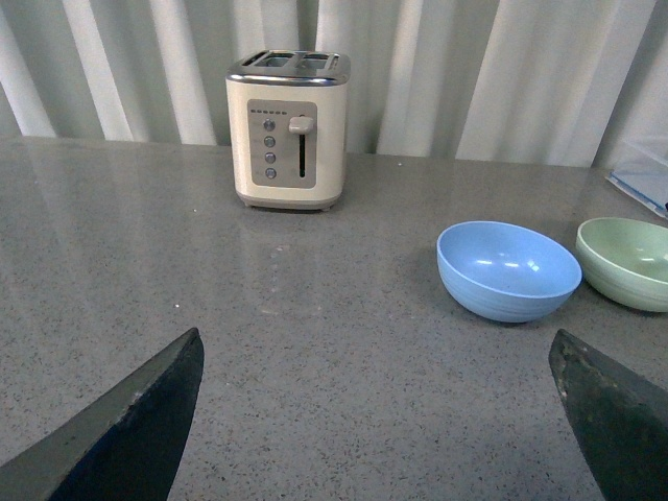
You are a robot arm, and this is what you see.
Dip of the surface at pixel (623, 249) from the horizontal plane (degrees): 51
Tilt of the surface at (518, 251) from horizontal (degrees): 66
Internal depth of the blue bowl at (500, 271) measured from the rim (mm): 46
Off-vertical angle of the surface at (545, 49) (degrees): 3
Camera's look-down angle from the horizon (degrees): 31
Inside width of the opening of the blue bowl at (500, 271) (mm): 128
